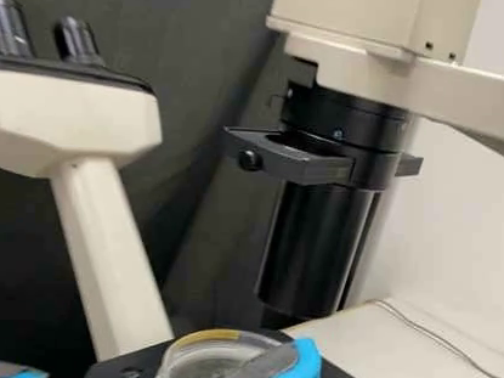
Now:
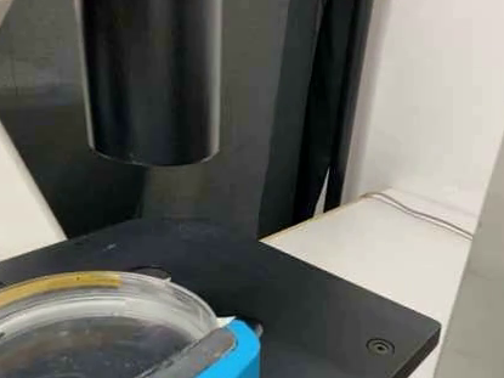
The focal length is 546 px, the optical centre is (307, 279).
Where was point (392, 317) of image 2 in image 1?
out of view
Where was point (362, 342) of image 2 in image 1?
out of view
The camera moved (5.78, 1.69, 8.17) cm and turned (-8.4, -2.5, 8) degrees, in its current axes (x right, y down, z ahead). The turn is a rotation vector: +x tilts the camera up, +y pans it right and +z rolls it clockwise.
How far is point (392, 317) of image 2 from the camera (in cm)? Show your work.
Match in image 1: out of view, so can't triangulate
Estimated depth ≈ 24.9 cm
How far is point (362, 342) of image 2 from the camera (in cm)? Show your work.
Match in image 1: out of view, so can't triangulate
Estimated depth ≈ 23.4 cm
